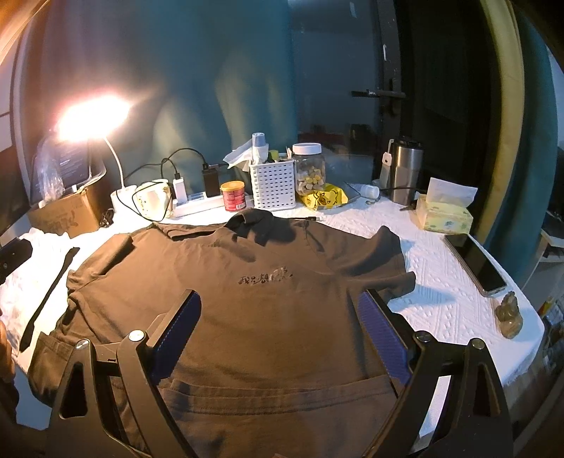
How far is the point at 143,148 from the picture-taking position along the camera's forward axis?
18.55 inches

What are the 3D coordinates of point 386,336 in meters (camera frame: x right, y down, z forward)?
(0.044, 0.044, 0.074)

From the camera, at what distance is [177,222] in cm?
47.8

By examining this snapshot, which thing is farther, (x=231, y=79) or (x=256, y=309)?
(x=231, y=79)

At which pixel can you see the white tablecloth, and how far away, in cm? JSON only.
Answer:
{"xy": [440, 282], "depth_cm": 26.2}

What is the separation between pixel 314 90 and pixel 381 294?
53.6 centimetres

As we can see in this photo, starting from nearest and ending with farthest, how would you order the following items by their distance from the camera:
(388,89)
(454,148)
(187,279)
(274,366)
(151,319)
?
1. (274,366)
2. (151,319)
3. (187,279)
4. (388,89)
5. (454,148)

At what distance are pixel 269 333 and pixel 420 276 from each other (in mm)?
239

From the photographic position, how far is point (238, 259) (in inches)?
13.42

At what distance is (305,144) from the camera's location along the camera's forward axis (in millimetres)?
452

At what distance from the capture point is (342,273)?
0.298 meters

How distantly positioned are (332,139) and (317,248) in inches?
16.00

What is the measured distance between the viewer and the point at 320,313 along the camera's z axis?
0.241 metres

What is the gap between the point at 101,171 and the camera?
16.54 inches

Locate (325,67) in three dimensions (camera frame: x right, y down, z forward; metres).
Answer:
(0.126, -0.449, 0.465)

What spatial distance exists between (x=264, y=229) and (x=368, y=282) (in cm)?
20.5

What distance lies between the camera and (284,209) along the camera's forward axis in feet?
1.624

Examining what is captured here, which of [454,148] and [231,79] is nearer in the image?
[231,79]
